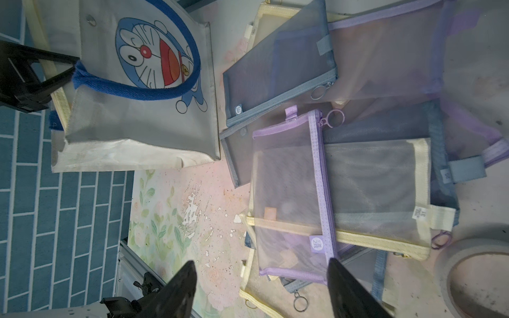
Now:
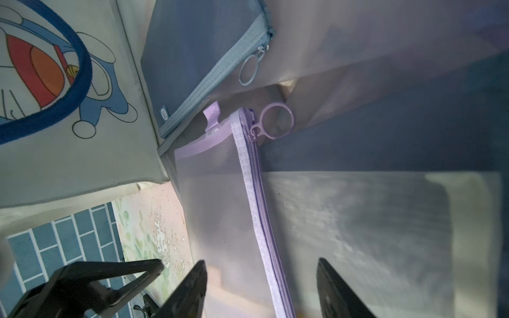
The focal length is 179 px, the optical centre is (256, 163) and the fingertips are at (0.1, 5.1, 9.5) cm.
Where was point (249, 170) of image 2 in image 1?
[316, 140]
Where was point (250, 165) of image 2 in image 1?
[318, 138]
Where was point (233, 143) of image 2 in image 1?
[307, 127]
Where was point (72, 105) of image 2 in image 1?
[187, 89]
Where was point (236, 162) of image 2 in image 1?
[306, 138]
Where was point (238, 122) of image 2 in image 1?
[314, 115]
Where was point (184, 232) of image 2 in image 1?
[222, 202]
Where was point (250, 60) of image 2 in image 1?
[318, 88]
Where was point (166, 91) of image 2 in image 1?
[247, 96]
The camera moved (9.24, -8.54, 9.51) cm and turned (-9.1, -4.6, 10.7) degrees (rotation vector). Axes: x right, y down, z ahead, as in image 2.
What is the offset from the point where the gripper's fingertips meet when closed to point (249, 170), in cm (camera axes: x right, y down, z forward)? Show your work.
Same point in image 1: (316, 140)
Lens distortion: small
With the camera's turn undone = (316, 140) rotated by (9.1, 4.6, -10.7) degrees = (327, 96)
Disparity in x = 327 - 249 = 78 px
Pixels from centre = 327 - 256 = 71 px
Depth = (focal length × move right - pixels from centre × move ahead) / disparity = (179 × 9.24 - 71 × 9.51) / 78 = (1653.96 - 675.21) / 78 = 978.75 / 78 = 12.5 cm
Right of the camera = (x - centre x) × depth / focal length = (249 - 256) × 12.5 / 179 = -0.5 cm
Down from the camera = (y - centre y) × depth / focal length = (170 - 163) × 12.5 / 179 = 0.5 cm
Offset = (right, down, depth) - fingertips = (-0.5, 0.5, 12.5) - (0.1, 5.1, 9.5) = (-0.6, -4.6, 3.0) cm
Between the fingers? no
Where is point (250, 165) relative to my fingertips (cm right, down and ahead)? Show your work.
Same point in image 1: (318, 138)
Lens distortion: small
With the camera's turn undone = (318, 138) rotated by (9.1, 4.6, -10.7) degrees = (329, 93)
Disparity in x = 329 - 250 = 79 px
Pixels from centre = 329 - 256 = 73 px
Depth = (focal length × move right - pixels from centre × move ahead) / disparity = (179 × 9.24 - 73 × 9.51) / 79 = (1653.96 - 694.23) / 79 = 959.73 / 79 = 12.1 cm
Right of the camera = (x - centre x) × depth / focal length = (250 - 256) × 12.1 / 179 = -0.4 cm
Down from the camera = (y - centre y) × depth / focal length = (165 - 163) × 12.1 / 179 = 0.1 cm
Offset = (right, down, depth) - fingertips = (-0.4, 0.1, 12.1) - (0.1, 5.1, 9.5) = (-0.5, -5.0, 2.6) cm
Between the fingers? no
